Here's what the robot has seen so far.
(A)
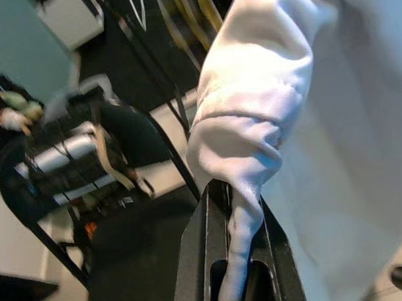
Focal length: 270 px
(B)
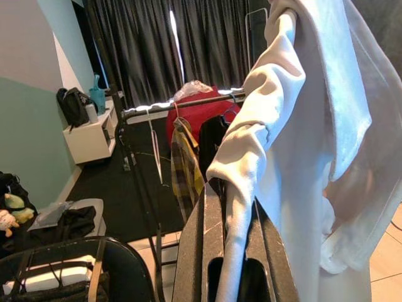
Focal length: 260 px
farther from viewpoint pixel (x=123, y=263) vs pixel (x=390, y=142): Pixel (x=123, y=263).
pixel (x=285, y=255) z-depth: 68 millimeters.
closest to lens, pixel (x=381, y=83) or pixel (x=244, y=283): Pixel (x=244, y=283).
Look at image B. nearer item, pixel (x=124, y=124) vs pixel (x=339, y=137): Pixel (x=339, y=137).
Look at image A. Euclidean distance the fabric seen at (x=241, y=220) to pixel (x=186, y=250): 16 millimeters.
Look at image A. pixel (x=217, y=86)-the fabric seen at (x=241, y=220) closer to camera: The fabric seen at (x=241, y=220).
